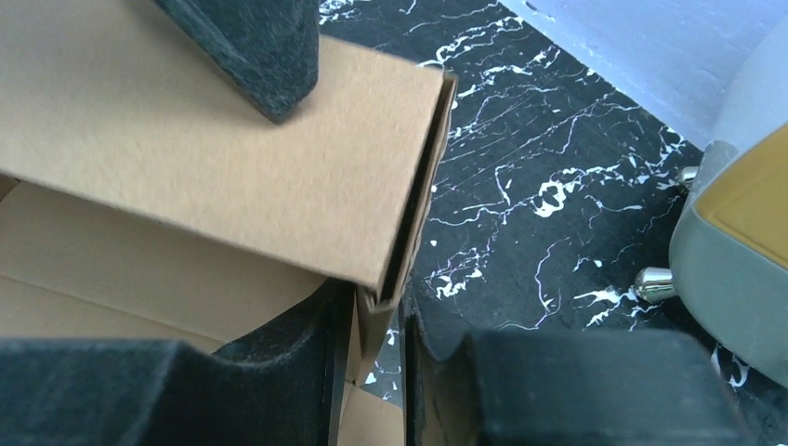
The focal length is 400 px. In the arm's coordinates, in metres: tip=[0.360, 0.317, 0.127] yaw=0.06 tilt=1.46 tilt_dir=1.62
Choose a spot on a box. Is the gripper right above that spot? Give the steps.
Box: at (187, 211)
Going straight down, the gripper lands at: (373, 274)
Gap right in the image: about -0.043 m
Gap up in the image: about -0.019 m (measured in the arm's xy plane; from this camera angle, the point appears above the landing spot)
Image right, in the arm's axes = (cos(yaw), sin(yaw)) = (cos(0.06), sin(0.06)) = (0.998, 0.060)
Image up, in the arm's axes = (-sin(yaw), cos(yaw)) = (-0.060, 0.998)
Move = gap right * image right + gap up * image up = -0.043 * (0.998, 0.060) + (-0.019) * (-0.060, 0.998) = (-0.042, -0.022) m
Goal = tip + move = (0.360, 0.317) + (-0.042, -0.022) = (0.318, 0.295) m
Length of the move = sqrt((-0.042)^2 + (-0.022)^2) = 0.047 m
Lined up (within 0.02 m)? 0.047 >= 0.02, so no
